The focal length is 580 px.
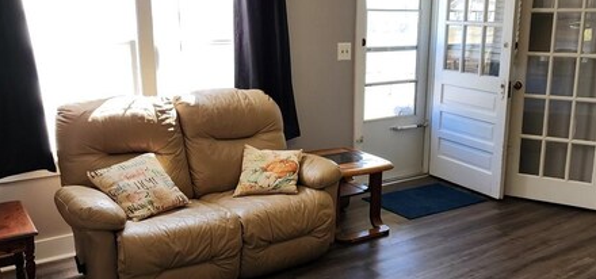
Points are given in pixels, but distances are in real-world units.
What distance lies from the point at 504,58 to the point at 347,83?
1179 mm

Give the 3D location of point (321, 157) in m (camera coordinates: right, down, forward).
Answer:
(0.15, 0.11, 3.52)

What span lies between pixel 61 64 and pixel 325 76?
69.8 inches

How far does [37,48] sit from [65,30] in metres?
0.17

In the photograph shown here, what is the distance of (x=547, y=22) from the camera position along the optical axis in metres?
4.16

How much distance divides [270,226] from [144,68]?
1265 mm

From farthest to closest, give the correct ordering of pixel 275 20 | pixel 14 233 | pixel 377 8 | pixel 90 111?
1. pixel 377 8
2. pixel 275 20
3. pixel 90 111
4. pixel 14 233

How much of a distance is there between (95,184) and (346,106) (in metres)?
2.03

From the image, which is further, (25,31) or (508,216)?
(508,216)

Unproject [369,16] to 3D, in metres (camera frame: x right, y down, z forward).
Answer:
(0.56, -0.96, 4.51)

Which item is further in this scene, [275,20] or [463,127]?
[463,127]

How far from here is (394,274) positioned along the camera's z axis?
10.5 ft

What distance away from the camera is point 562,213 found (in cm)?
418

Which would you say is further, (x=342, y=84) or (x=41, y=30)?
(x=342, y=84)

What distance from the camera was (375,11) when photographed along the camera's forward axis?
4.54 m

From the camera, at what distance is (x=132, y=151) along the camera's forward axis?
3209mm

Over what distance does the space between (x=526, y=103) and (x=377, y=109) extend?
1176mm

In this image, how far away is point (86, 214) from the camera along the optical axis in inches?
103

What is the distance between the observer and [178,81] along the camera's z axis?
371 centimetres

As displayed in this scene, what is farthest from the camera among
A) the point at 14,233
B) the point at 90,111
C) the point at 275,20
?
the point at 275,20

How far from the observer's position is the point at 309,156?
11.6ft

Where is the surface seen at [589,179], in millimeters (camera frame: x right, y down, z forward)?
(2162, 296, 4163)

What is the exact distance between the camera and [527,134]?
4.39 metres
